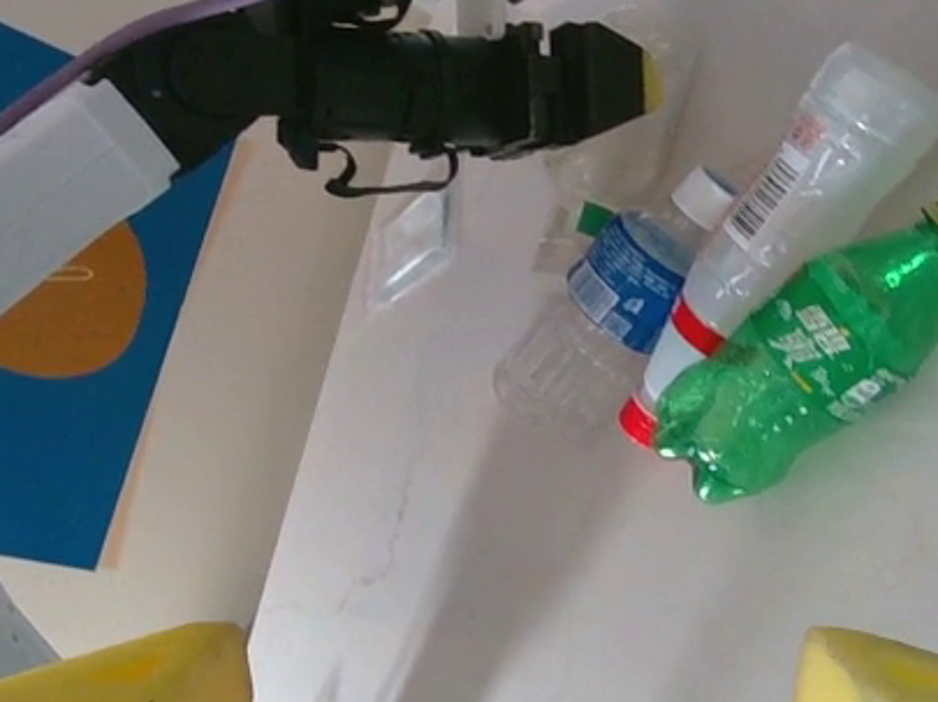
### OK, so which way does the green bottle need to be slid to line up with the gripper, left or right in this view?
left

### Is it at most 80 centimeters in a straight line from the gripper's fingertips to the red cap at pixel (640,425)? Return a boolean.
true

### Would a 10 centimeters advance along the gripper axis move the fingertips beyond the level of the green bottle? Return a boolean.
false

